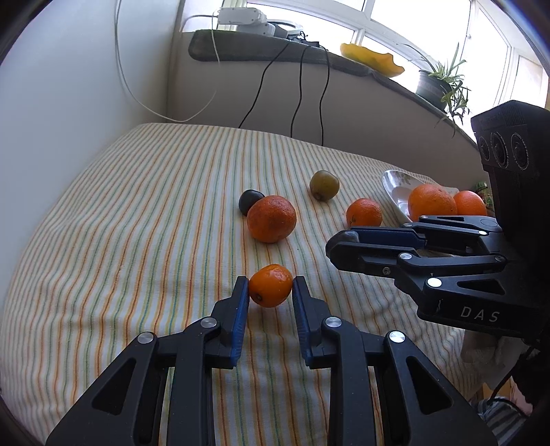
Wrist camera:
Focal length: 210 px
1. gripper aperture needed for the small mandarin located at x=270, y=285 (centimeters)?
Something like 2.6 cm.
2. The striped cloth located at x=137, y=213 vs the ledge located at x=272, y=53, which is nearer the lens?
The striped cloth.
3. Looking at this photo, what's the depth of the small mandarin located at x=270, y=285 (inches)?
The small mandarin located at x=270, y=285 sits about 4.3 in away.
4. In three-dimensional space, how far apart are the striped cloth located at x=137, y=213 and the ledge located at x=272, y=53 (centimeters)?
The distance is about 42.2 cm.
